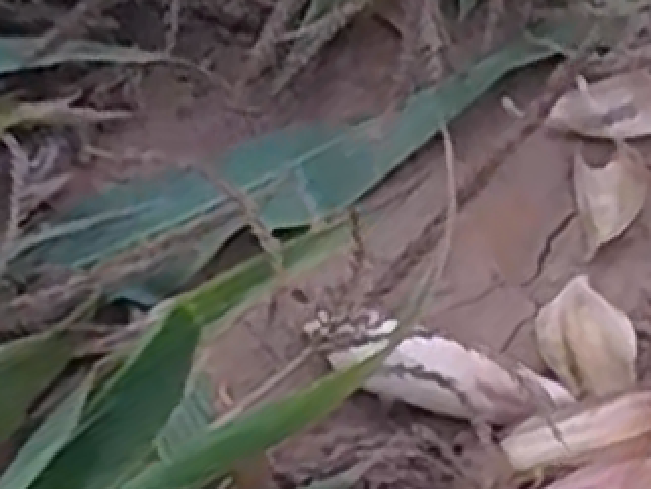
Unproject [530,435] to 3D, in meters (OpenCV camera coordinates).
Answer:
(0.137, 0.128, 0.861)

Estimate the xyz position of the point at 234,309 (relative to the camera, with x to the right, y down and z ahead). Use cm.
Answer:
(-5.4, 4.0, 79.8)

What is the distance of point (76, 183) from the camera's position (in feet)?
3.96

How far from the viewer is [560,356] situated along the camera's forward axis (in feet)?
3.24

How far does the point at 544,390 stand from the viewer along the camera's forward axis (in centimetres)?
93.9

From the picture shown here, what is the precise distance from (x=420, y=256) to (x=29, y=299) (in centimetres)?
32.2

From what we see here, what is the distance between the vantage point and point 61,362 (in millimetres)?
987

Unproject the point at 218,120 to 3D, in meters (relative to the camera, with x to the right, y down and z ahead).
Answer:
(-0.097, -0.113, 1.241)

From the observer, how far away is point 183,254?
1031 millimetres

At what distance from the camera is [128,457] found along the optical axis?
0.80m

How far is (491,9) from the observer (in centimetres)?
122.4

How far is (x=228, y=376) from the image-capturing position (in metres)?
0.81

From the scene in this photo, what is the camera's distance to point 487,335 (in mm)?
1088

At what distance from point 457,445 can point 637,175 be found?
0.35 meters
